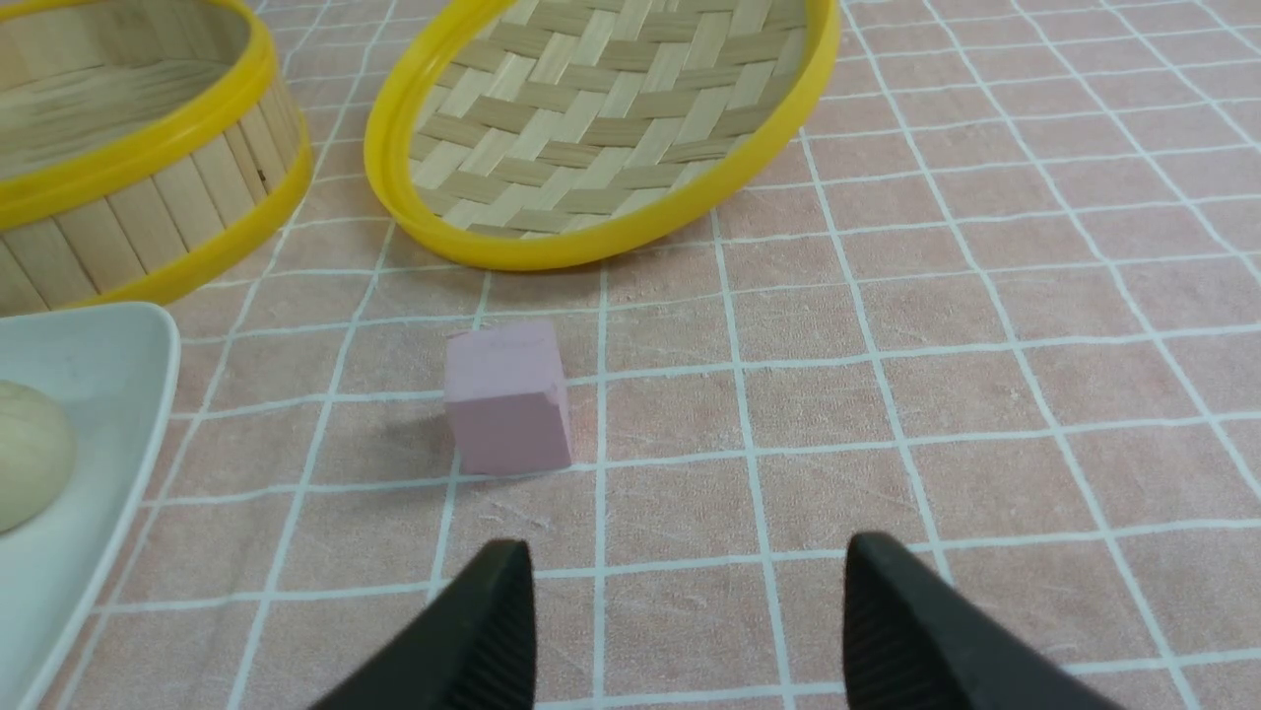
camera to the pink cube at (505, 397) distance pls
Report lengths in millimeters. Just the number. 269
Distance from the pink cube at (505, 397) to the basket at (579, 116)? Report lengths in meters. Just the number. 0.205
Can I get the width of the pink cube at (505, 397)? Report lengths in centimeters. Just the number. 3.7
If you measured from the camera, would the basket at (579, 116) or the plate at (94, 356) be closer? plate
